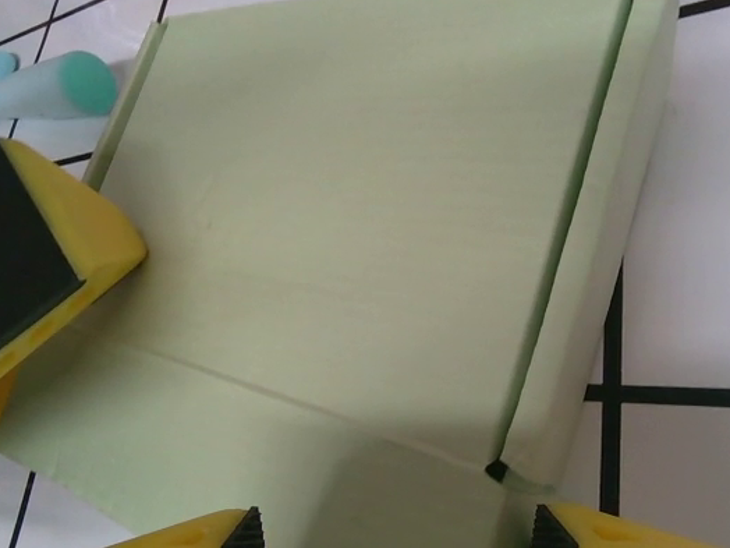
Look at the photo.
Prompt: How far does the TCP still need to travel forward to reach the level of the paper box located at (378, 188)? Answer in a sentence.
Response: The forward distance from the fingertips along the tool axis to the paper box located at (378, 188) is 0.052m.

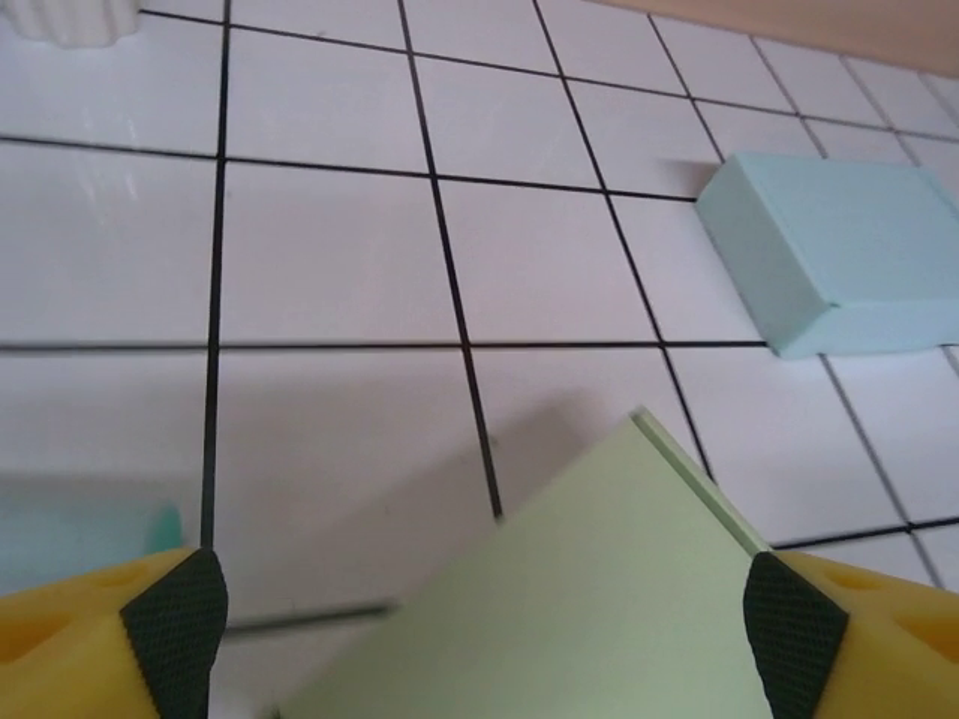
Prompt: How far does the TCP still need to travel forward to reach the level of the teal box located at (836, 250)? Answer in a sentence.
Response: The forward distance from the fingertips along the tool axis to the teal box located at (836, 250) is 0.220m.

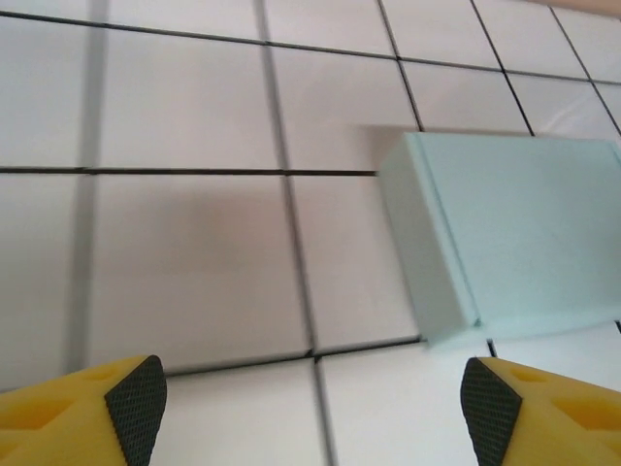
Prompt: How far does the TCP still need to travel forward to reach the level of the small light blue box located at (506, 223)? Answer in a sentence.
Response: The forward distance from the fingertips along the tool axis to the small light blue box located at (506, 223) is 0.104m.

